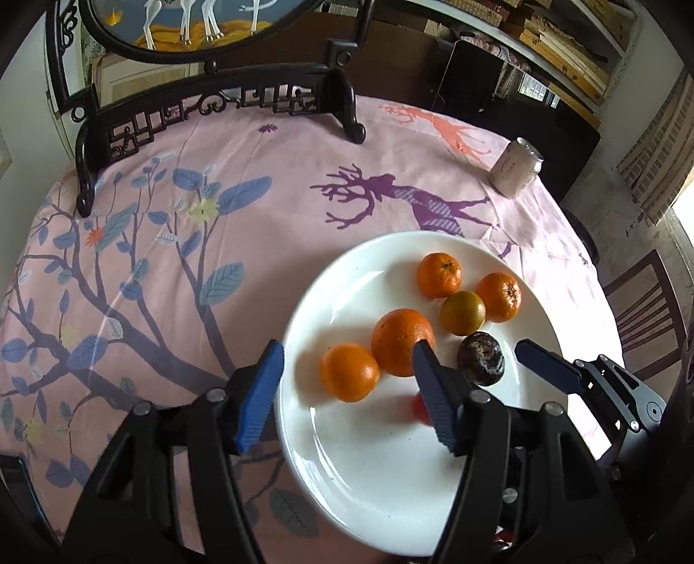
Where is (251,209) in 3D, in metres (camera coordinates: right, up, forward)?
(-0.088, 0.060, 0.229)

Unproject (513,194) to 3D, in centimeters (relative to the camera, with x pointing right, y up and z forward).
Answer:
(26.3, 12.7, 34.8)

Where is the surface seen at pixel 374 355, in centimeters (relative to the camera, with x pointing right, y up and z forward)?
(1.7, -5.0, 15.9)

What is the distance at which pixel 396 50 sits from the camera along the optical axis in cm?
69.2

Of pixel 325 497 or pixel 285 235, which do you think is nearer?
pixel 325 497

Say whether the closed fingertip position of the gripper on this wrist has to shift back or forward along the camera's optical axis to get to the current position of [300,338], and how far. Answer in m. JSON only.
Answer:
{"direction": "forward", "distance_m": 0.022}

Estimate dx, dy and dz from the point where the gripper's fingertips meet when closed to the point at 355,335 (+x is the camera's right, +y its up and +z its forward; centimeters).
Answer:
(0.6, -0.7, 5.3)

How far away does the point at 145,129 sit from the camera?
224 millimetres

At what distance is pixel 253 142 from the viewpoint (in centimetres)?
28.9

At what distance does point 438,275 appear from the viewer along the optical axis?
0.199 metres

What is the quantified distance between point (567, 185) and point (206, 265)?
1646 mm

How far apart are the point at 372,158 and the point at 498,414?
0.320 m

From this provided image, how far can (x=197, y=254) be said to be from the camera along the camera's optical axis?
0.198 metres

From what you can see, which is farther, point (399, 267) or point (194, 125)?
point (194, 125)

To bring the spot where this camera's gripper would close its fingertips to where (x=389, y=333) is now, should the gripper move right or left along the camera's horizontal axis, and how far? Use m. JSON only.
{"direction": "right", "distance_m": 0.026}

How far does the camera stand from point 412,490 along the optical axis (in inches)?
5.30

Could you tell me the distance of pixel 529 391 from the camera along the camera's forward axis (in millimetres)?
188

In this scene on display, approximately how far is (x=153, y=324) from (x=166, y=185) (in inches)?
6.09

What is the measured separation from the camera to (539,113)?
125.7 cm

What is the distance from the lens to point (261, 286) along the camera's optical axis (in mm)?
195

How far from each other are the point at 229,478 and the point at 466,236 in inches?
11.40

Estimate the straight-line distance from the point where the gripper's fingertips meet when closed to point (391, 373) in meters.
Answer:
0.048

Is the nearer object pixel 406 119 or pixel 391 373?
pixel 391 373

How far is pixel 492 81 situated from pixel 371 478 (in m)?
2.697

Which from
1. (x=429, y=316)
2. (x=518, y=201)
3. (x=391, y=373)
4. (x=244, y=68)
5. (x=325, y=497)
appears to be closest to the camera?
(x=325, y=497)

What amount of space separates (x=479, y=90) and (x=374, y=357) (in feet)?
8.758

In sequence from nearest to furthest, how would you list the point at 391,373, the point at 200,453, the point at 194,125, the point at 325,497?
the point at 200,453 → the point at 325,497 → the point at 391,373 → the point at 194,125
